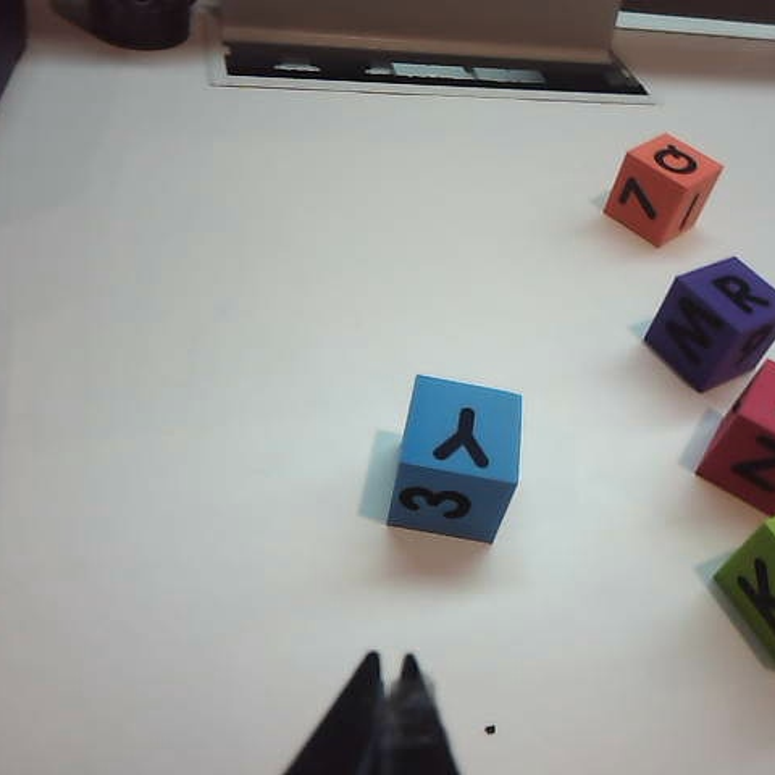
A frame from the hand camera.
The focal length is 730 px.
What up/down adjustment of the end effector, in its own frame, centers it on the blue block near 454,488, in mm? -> 105 down
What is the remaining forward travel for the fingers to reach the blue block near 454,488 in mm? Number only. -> 183
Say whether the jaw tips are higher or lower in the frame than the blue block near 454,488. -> lower
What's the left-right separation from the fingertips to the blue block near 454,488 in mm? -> 5 right
